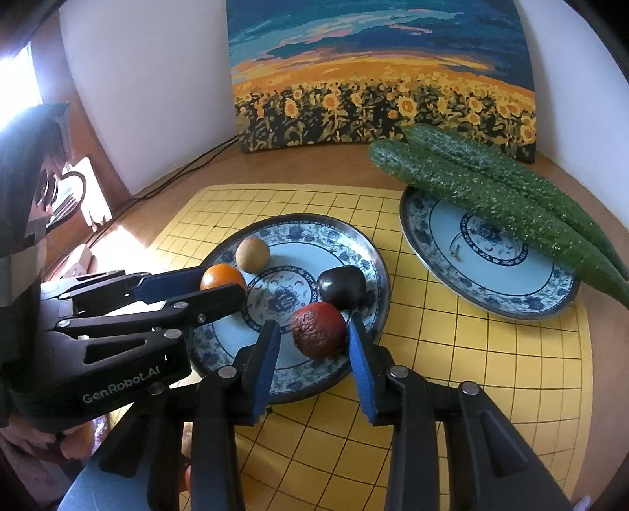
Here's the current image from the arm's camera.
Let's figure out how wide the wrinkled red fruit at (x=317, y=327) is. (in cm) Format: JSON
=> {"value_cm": 2.7}
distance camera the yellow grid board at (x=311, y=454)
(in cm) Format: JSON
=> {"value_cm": 10.0}
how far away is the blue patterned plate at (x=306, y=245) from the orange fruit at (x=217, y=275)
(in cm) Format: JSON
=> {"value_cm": 7.5}
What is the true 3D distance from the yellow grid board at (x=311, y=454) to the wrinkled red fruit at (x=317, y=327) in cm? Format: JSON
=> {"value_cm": 7.3}
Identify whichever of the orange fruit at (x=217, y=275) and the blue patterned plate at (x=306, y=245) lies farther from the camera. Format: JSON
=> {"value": "blue patterned plate"}
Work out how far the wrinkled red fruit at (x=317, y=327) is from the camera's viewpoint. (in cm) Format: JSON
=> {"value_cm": 11.3}
